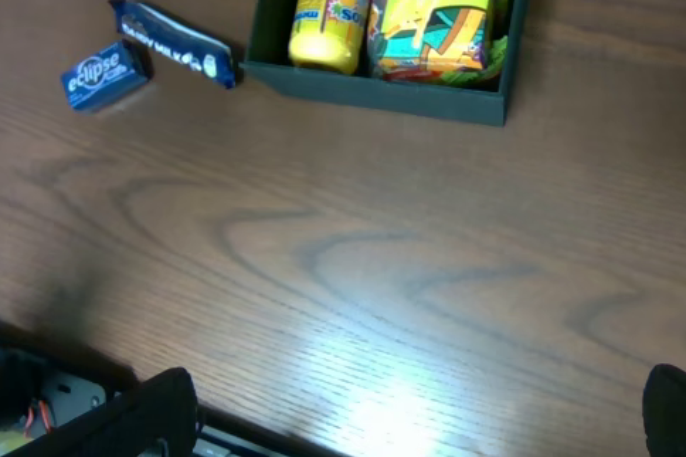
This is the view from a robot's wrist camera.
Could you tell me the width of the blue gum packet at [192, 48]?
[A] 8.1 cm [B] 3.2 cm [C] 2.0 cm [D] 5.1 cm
B

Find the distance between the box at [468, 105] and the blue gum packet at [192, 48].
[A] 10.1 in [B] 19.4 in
A

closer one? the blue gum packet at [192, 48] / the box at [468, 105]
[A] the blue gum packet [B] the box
B

